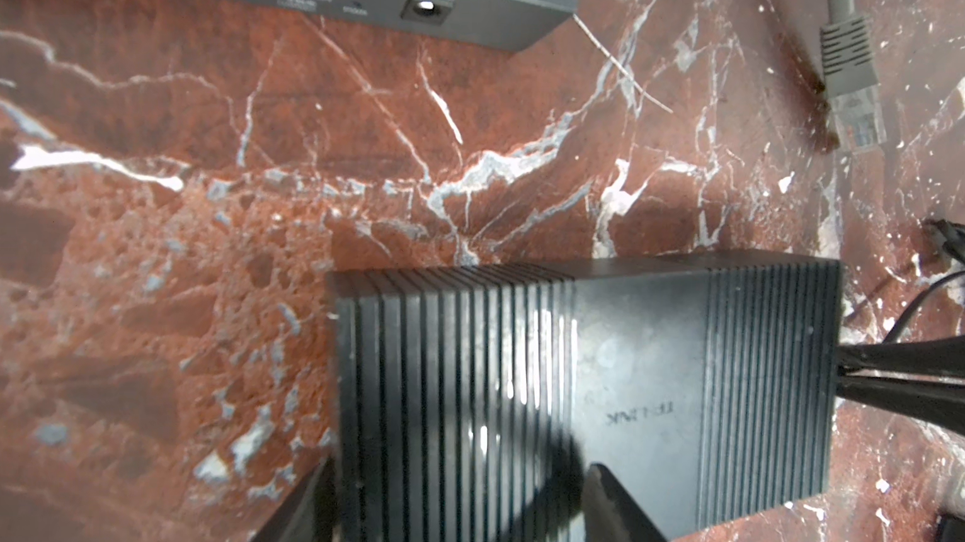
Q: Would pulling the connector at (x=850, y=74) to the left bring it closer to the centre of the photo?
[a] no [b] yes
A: b
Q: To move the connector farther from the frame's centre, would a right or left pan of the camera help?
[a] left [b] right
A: a
